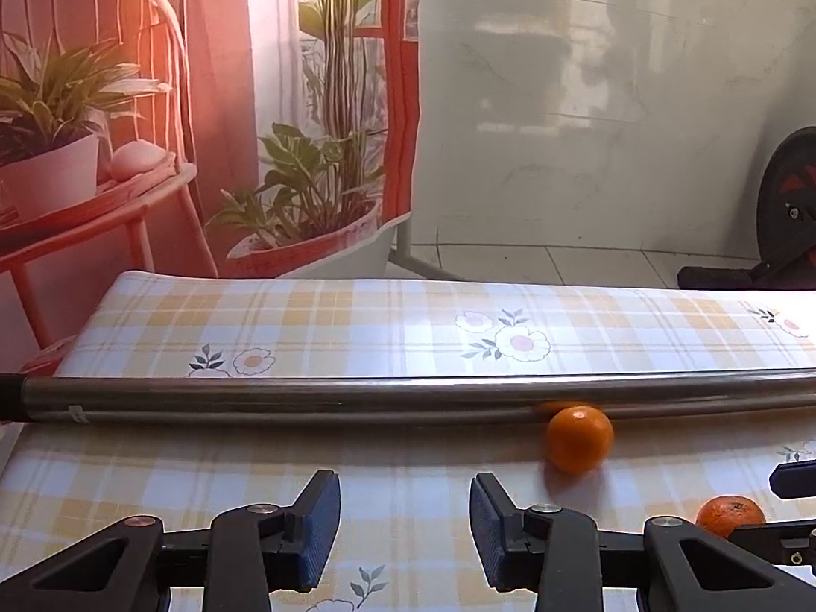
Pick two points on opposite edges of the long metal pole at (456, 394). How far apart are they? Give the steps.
Physical size ≈ 2.6 cm
Opposite edges: (456, 377), (456, 424)
Apparent size = 424 − 377 = 47 px
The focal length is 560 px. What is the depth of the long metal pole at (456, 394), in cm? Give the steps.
Distance = focal length × physical size ÷ apparent size = 560 × 2.6 ÷ 47 = 31.0 cm
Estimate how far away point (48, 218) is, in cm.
59.8
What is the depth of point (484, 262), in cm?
141.5
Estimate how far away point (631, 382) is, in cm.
30.5
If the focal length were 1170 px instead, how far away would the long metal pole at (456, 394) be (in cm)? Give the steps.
Distance = focal length × physical size ÷ apparent size = 1170 × 2.6 ÷ 47 = 64.7 cm
